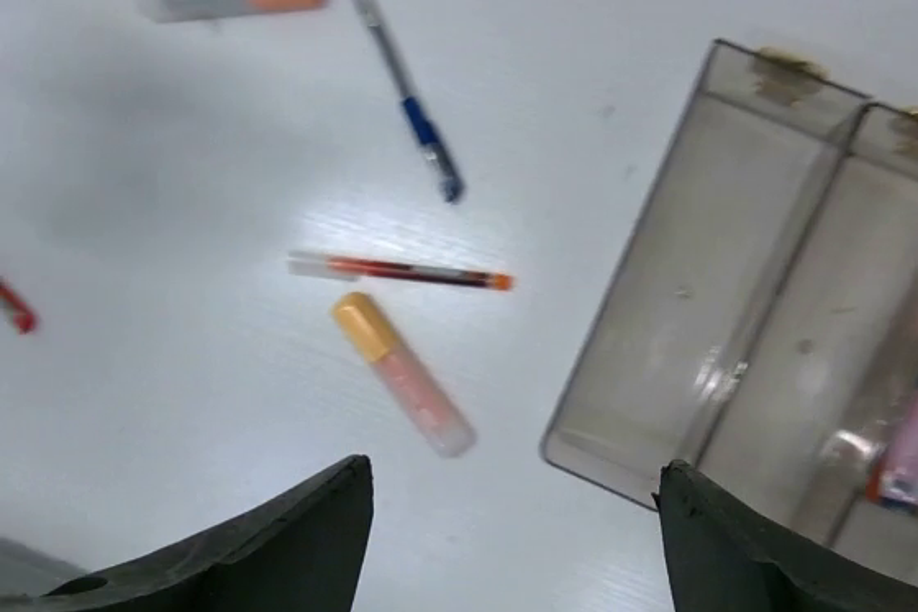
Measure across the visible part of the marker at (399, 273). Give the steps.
Physical size ≈ 14.6 cm
Edges: (289, 261), (512, 286)
Size in pixels = sqrt((512 - 289)^2 + (286 - 261)^2) = 224 px
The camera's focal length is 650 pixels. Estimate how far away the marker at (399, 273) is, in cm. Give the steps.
Distance from the camera = focal length * physical size / size in pixels = 650 * 14.6 / 224 = 42.4 cm
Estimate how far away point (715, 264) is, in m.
0.377
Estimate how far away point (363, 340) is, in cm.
39.5
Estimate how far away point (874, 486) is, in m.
0.348
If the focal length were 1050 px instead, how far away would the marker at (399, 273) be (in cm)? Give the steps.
Distance from the camera = focal length * physical size / size in pixels = 1050 * 14.6 / 224 = 68.4 cm
